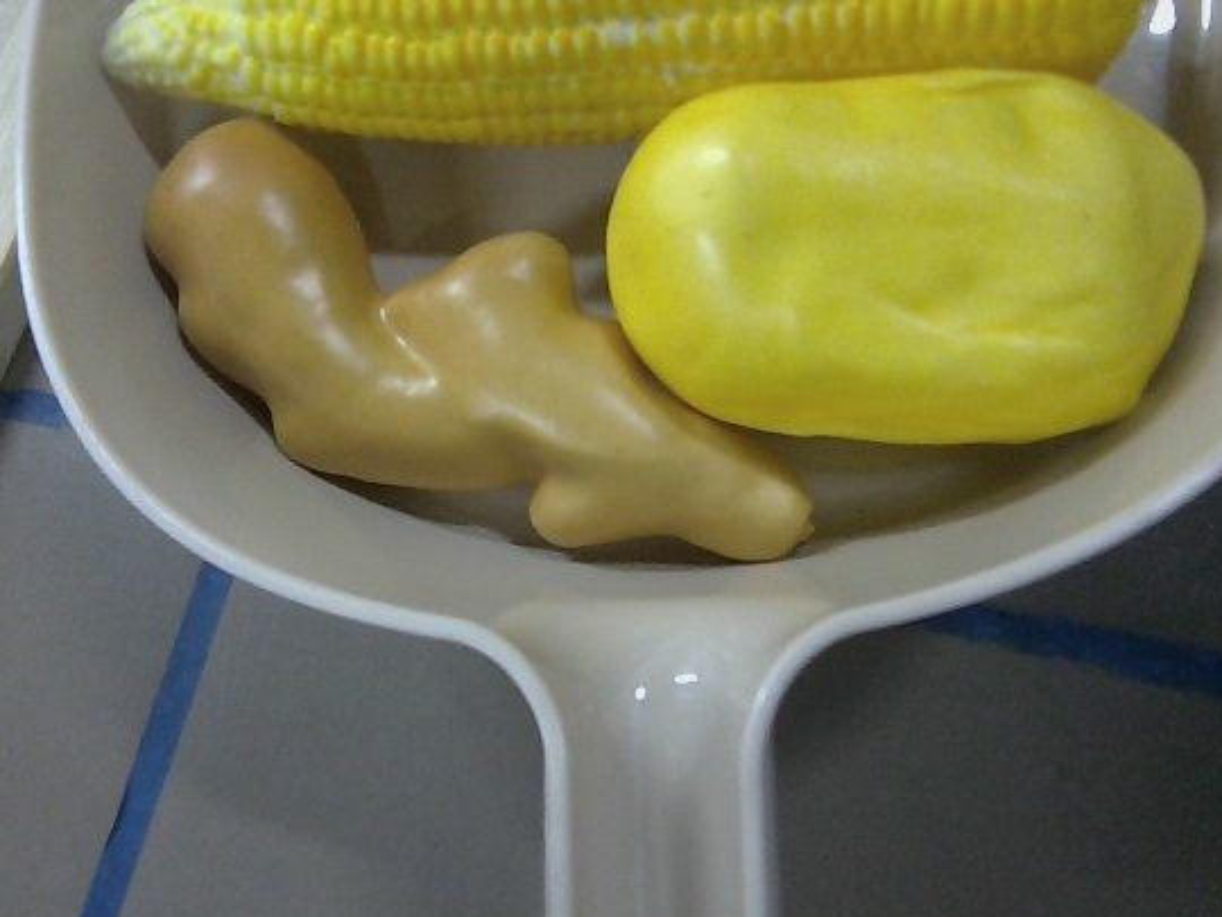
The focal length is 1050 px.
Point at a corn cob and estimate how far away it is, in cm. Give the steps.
Location: (485, 16)
Opposite edges: (121, 16), (1137, 16)
Span in pixels = 1137 - 121 = 1016 px
Actual span ≈ 16.8 cm
Depth = focal length × actual span / span in pixels = 1050 × 16.8 / 1016 = 17.4 cm
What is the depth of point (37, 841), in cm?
25.3
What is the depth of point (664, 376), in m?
0.166
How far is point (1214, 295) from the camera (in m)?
0.162
